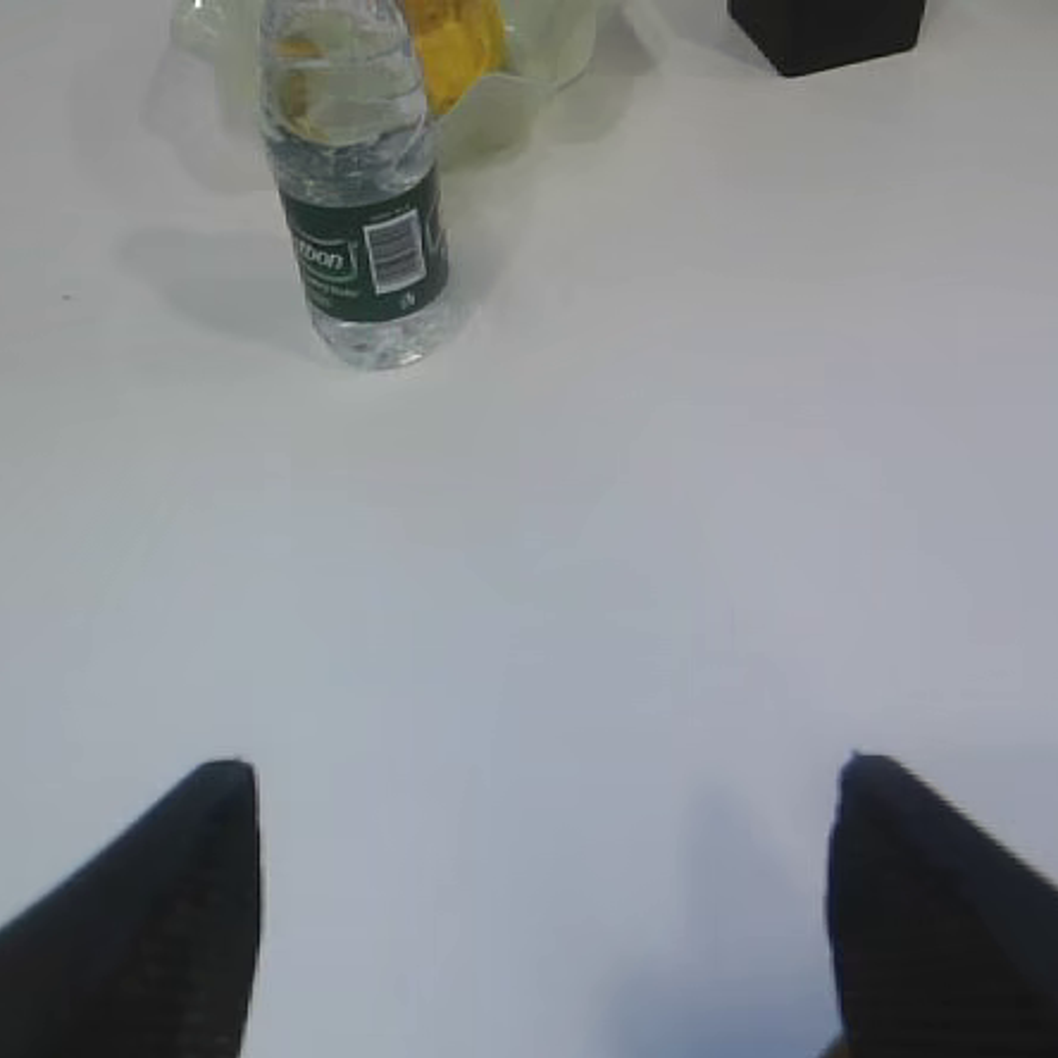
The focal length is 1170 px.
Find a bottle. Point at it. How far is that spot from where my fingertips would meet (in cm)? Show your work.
Where the fingertips would meet: pixel (542, 843), depth ≈ 12.0 cm
Bottle: pixel (346, 117), depth ≈ 38.8 cm
Ahead = object depth − fingertip depth = 38.8 − 12.0 = 26.8 cm
Right of the fingertips ≈ -6.0 cm
Down from the fingertips ≈ -16.9 cm
Straight-line distance = √(ahead² + right² + down²) = √(26.8² + (-6.0)² + (-16.9)²) = 32.2 cm
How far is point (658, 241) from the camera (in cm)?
51.7
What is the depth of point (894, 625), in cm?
38.9
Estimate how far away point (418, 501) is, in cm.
43.4
